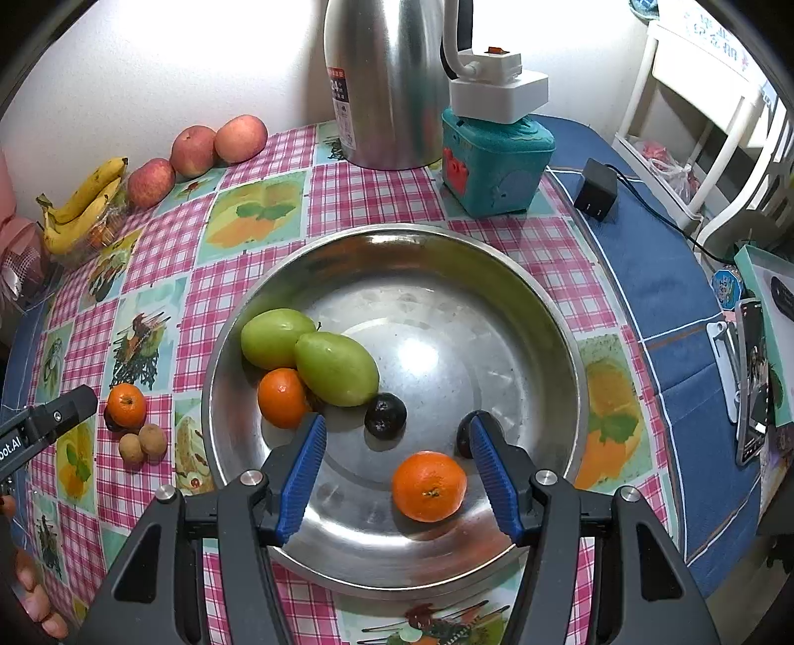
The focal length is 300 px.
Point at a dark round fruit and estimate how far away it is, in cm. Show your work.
Location: (384, 419)
Opposite edges: (367, 410), (405, 423)
Size in the image = √((405 - 367)² + (423 - 410)²) = 40 px
True size ≈ 2.3 cm
Distance from the camera = focal length × true size / size in the image = 300 × 2.3 / 40 = 17.2 cm
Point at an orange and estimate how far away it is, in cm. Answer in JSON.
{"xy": [428, 484], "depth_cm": 13.8}
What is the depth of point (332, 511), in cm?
16.2
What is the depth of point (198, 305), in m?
0.227
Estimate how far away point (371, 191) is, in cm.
27.0
